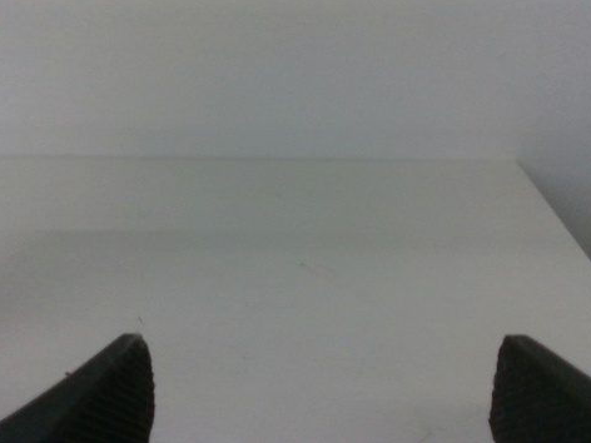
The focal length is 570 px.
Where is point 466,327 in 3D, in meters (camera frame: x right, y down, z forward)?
(0.119, 0.074, 0.397)

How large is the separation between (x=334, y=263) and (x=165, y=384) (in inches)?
6.94

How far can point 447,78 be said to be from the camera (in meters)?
0.607

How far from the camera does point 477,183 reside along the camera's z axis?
0.605 metres

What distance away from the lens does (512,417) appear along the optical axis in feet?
0.358

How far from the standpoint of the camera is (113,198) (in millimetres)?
570

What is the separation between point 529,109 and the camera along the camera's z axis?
621mm

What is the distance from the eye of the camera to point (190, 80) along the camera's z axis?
2.013 ft

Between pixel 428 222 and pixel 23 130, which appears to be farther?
pixel 23 130

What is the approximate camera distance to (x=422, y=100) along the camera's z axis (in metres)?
0.620

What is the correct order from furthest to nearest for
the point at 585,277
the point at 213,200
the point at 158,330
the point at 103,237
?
the point at 213,200, the point at 103,237, the point at 585,277, the point at 158,330

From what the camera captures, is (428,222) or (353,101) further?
(353,101)

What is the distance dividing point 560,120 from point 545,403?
60.1cm

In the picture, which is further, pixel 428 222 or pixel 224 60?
pixel 224 60

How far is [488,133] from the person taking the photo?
636 millimetres

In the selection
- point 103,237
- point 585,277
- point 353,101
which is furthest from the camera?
point 353,101

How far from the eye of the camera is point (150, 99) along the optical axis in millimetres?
624

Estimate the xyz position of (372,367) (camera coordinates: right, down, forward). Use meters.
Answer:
(0.049, 0.093, 0.363)

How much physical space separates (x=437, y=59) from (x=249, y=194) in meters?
0.244

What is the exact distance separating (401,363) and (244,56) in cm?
37.5

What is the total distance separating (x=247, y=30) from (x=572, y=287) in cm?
39.2

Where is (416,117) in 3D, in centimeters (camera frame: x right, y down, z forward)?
(13.4, -11.6, 62.8)

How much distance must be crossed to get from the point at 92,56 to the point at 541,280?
49.1 cm
